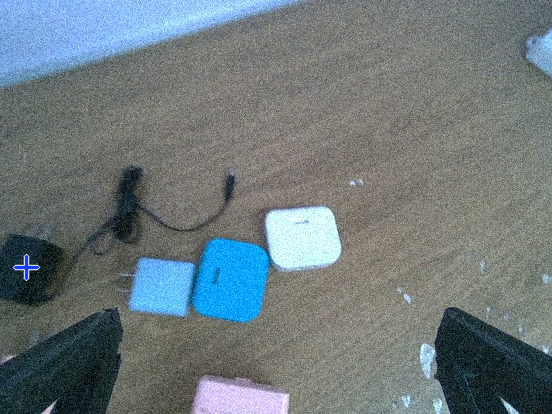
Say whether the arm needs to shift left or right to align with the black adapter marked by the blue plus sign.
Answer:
Left
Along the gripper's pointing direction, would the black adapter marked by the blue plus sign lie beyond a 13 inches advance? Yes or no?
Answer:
No
